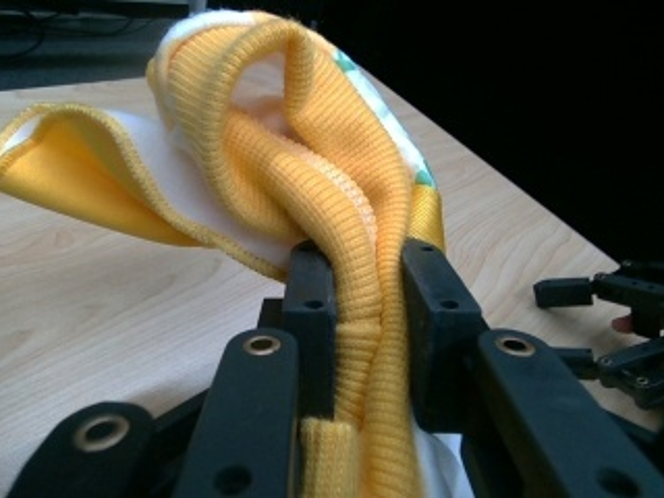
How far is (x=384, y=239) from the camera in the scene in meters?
0.10

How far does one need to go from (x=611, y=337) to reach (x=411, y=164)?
342 mm

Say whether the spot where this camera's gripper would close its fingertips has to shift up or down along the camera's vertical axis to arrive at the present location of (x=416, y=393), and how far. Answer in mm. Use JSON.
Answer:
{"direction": "down", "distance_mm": 19}

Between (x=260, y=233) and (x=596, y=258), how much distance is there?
43.6 centimetres

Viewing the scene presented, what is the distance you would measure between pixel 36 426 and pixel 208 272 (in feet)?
0.41

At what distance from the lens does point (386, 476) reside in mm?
80

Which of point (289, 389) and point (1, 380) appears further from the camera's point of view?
point (1, 380)

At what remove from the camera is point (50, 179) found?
3.93 inches

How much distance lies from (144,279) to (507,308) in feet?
0.88

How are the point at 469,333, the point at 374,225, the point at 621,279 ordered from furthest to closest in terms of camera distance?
the point at 621,279 > the point at 374,225 > the point at 469,333

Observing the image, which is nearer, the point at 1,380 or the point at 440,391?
the point at 440,391

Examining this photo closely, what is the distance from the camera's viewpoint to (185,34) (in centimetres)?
9.5

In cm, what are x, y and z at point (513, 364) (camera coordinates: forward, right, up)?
(6.7, 2.7, -1.7)

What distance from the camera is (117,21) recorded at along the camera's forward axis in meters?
1.87

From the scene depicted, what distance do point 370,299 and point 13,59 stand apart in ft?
6.22

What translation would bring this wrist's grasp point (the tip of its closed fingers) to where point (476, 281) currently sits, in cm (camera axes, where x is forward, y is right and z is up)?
(25.4, 11.0, -1.8)

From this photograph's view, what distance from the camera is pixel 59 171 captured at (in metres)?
0.10

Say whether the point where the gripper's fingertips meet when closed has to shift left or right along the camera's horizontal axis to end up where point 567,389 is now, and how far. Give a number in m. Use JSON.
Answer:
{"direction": "right", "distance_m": 0.026}

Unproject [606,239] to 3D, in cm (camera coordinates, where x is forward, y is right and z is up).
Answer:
(94.7, 57.0, 1.9)

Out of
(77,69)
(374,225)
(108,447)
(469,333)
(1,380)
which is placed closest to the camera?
(108,447)

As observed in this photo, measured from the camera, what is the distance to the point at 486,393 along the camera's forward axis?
0.222ft

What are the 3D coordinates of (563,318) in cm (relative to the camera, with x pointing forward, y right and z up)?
(36.9, 18.7, -5.6)

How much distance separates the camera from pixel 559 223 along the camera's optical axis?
46.9 centimetres

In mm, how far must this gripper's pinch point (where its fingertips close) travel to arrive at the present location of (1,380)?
204

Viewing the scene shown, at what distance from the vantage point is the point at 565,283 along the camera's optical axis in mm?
351

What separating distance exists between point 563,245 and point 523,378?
1.400ft
